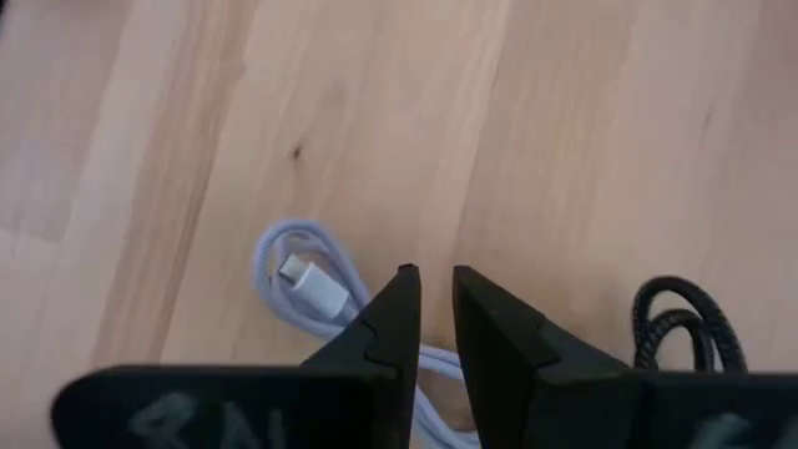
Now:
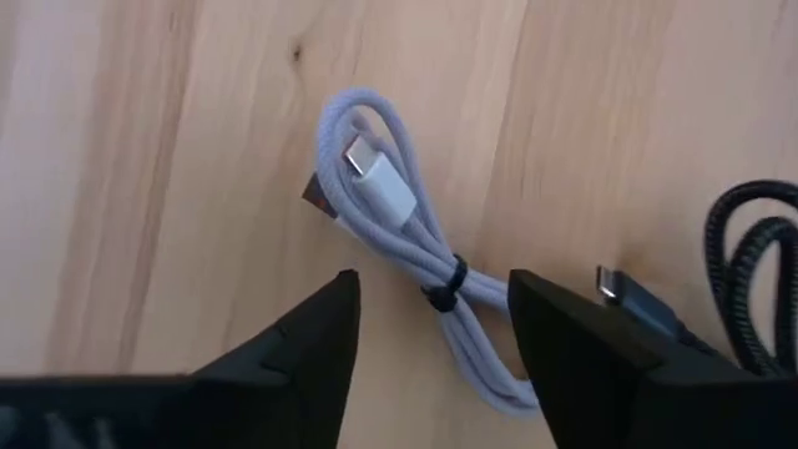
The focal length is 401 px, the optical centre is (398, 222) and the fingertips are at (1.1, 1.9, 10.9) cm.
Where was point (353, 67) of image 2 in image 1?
[341, 166]
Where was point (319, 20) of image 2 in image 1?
[315, 126]
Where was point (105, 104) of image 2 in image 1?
[147, 188]
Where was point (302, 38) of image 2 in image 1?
[302, 141]
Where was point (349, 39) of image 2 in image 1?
[338, 142]
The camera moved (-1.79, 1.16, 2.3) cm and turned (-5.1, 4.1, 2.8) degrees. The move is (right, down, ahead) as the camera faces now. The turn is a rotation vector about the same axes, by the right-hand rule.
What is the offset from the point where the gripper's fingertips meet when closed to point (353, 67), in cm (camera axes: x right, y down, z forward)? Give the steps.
Same point in image 1: (341, 166)
Lens distortion: small
Corrected for the turn = (341, 166) rotated by (5.1, -4.1, -2.8) degrees = (307, 132)
Disparity in y = 132 − 67 = 65 px
Pixels from centre = 132 − 222 = -90 px
Depth = (focal length × move down − pixels from centre × move ahead) ÷ disparity = (401 × 1.16 − (-90) × 2.3) ÷ 65 = (465.16 − (-207)) ÷ 65 = 672.16 ÷ 65 = 10.3 cm
Right of the camera = (x − centre x) × depth ÷ focal length = (353 − 398) × 10.3 ÷ 401 = -1.2 cm
Down from the camera = (y − centre y) × depth ÷ focal length = (67 − 222) × 10.3 ÷ 401 = -4.0 cm
From the fingertips = (right, down, depth) − fingertips = (-1.2, -4.0, 10.3) − (1.1, 1.9, 10.9) = (-2.3, -5.9, -0.6) cm
Between the fingers? no
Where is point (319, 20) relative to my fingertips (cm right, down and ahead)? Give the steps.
Same point in image 1: (315, 126)
Lens distortion: small
Corrected for the turn = (315, 126) rotated by (5.1, -4.1, -2.8) degrees = (276, 90)
Disparity in y = 90 − 20 = 70 px
Pixels from centre = 90 − 222 = -132 px
Depth = (focal length × move down − pixels from centre × move ahead) ÷ disparity = (401 × 1.16 − (-132) × 2.3) ÷ 70 = (465.16 − (-303.6)) ÷ 70 = 768.76 ÷ 70 = 11.0 cm
Right of the camera = (x − centre x) × depth ÷ focal length = (319 − 398) × 11.0 ÷ 401 = -2.2 cm
Down from the camera = (y − centre y) × depth ÷ focal length = (20 − 222) × 11.0 ÷ 401 = -5.5 cm
From the fingertips = (right, down, depth) − fingertips = (-2.2, -5.5, 11.0) − (1.1, 1.9, 10.9) = (-3.3, -7.4, 0.1) cm
Between the fingers? no
